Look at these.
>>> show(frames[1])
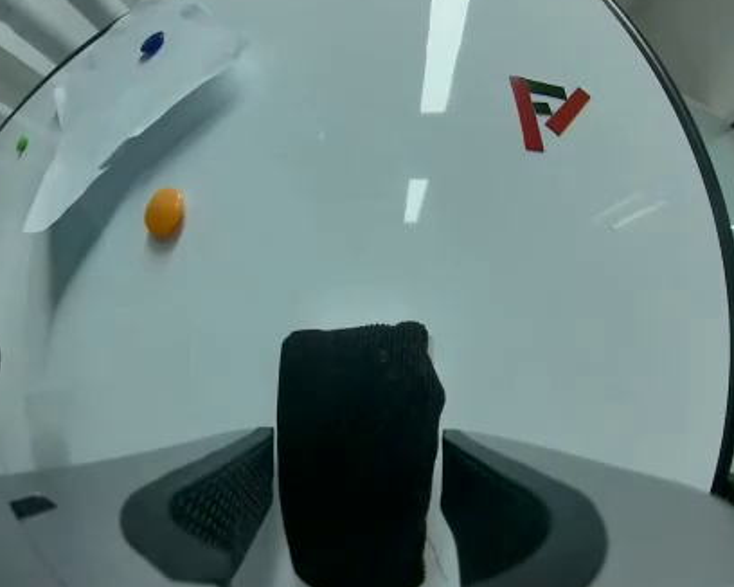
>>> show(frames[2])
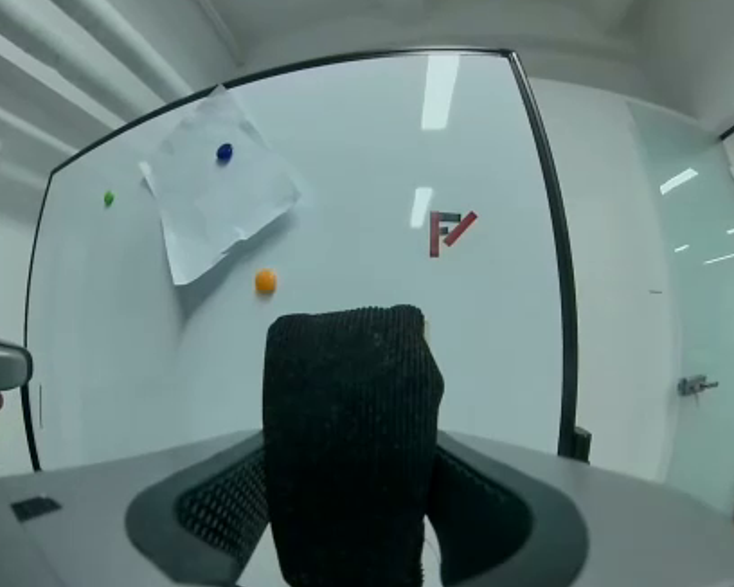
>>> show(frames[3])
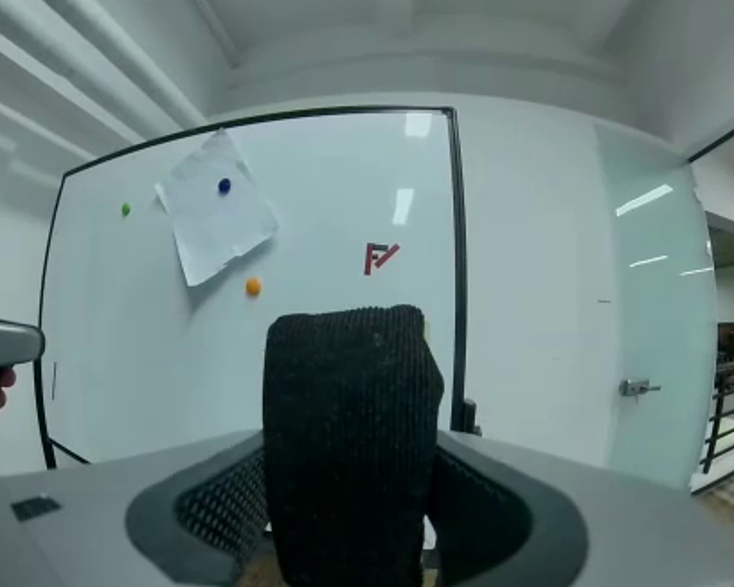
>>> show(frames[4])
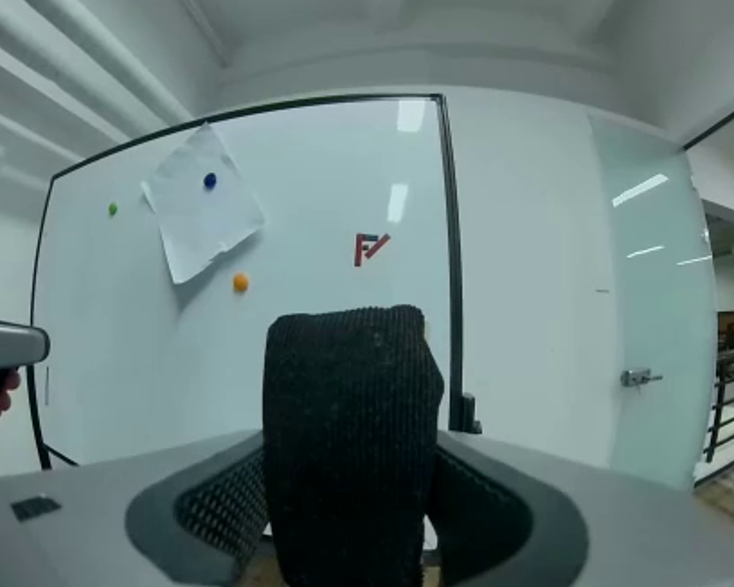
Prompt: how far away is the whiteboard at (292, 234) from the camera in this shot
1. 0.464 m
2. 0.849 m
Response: 1. 0.464 m

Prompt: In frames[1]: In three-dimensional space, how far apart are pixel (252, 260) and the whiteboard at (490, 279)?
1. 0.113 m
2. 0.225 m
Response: 1. 0.113 m

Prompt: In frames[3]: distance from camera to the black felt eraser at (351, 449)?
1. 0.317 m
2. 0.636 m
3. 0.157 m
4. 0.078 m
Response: 4. 0.078 m

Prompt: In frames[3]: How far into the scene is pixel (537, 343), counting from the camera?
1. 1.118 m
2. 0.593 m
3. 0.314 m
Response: 1. 1.118 m

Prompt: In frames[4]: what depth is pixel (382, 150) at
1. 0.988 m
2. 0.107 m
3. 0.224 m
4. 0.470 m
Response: 4. 0.470 m

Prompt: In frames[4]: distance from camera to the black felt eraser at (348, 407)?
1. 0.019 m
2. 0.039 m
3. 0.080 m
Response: 3. 0.080 m

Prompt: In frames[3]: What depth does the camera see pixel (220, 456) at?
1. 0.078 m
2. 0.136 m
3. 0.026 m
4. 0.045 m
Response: 1. 0.078 m

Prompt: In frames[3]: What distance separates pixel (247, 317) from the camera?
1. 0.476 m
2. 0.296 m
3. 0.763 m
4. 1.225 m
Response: 1. 0.476 m

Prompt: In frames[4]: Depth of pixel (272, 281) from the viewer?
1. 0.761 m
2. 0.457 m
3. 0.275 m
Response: 2. 0.457 m

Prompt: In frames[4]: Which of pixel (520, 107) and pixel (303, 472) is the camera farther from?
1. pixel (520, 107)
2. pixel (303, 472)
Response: 1. pixel (520, 107)

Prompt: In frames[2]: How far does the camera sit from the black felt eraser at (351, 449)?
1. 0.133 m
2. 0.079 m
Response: 2. 0.079 m

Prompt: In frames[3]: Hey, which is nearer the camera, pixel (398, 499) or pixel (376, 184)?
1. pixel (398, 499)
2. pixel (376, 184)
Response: 1. pixel (398, 499)

